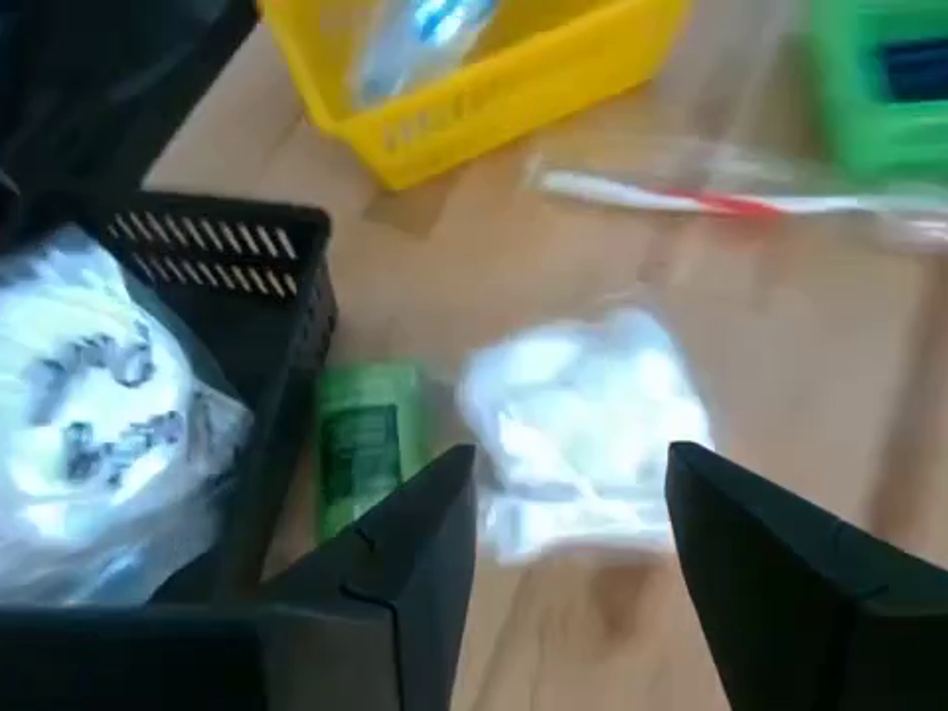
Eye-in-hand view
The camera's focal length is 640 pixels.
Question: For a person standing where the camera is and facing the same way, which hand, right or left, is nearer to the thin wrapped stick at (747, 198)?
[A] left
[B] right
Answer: B

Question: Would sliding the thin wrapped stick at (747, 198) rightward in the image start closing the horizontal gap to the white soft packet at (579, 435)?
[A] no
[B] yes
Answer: A

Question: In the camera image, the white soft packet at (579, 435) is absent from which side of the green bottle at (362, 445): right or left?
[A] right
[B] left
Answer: B

